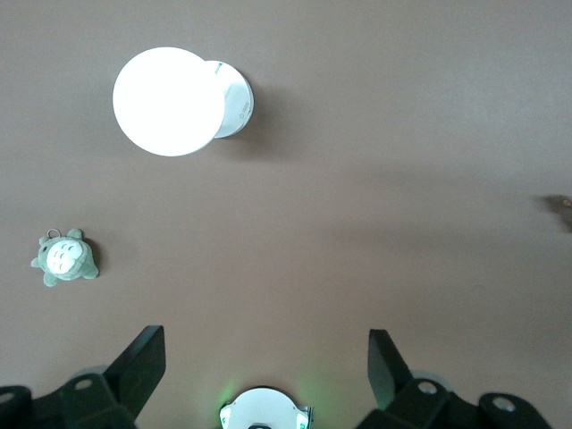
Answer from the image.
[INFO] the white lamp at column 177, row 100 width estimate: 11.2 centimetres
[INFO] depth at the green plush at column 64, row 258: 60.0 centimetres
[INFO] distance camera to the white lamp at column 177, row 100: 36.6 centimetres
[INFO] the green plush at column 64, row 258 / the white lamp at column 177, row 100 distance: 40.9 centimetres
